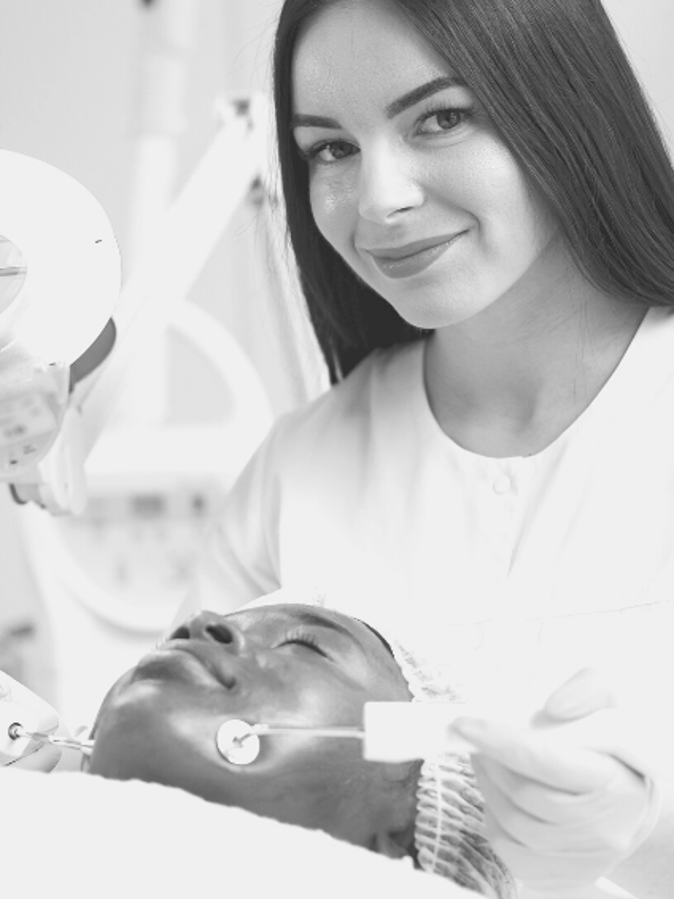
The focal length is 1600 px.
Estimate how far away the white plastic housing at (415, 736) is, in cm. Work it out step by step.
Endpoints: (363, 748), (468, 747)
Real size ≈ 5.1 cm
Size in pixels = √((468 - 363)² + (748 - 747)²) = 105 px
Distance = focal length × real size / size in pixels = 1600 × 5.1 / 105 = 77.7 cm
